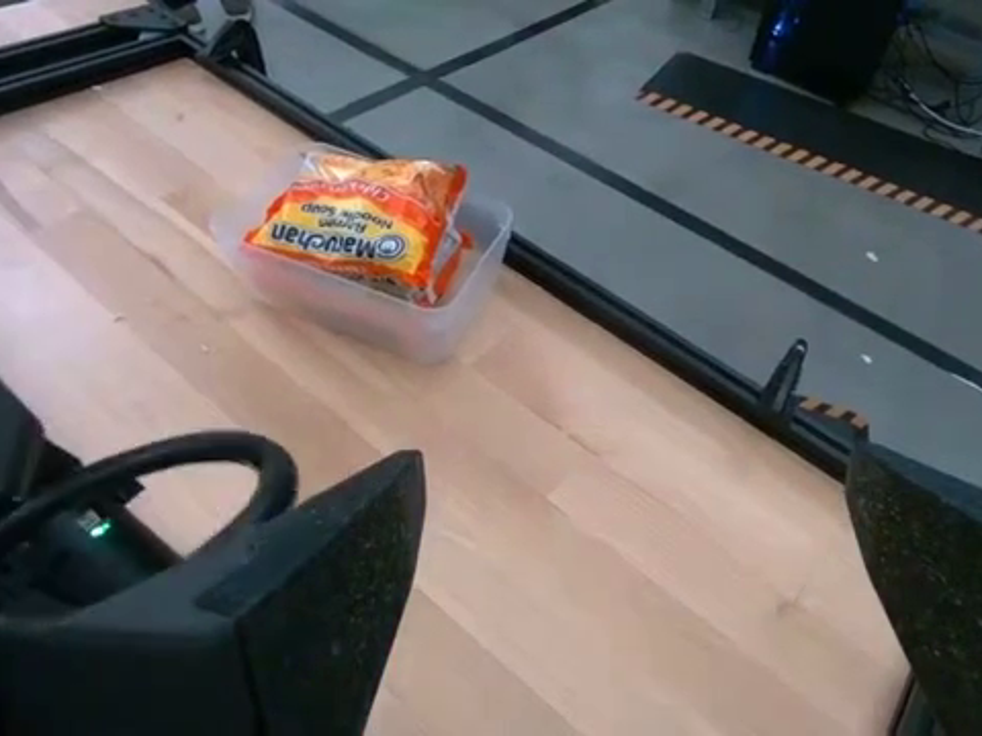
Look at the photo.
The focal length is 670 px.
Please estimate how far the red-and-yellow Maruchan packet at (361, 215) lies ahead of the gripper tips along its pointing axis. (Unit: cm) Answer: 36.4 cm
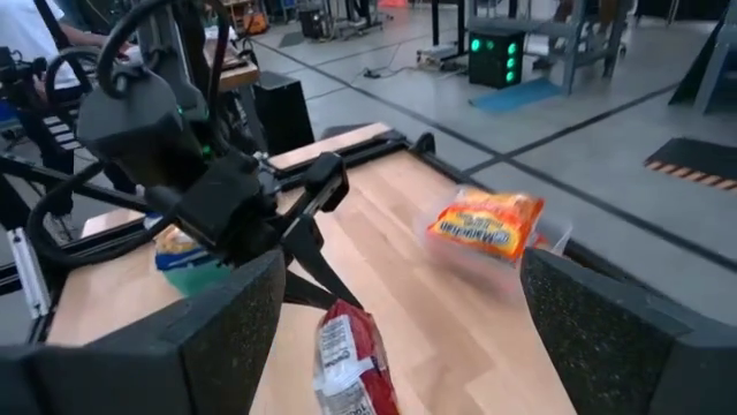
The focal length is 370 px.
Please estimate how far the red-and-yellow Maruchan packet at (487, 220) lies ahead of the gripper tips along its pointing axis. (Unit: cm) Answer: 35.8 cm
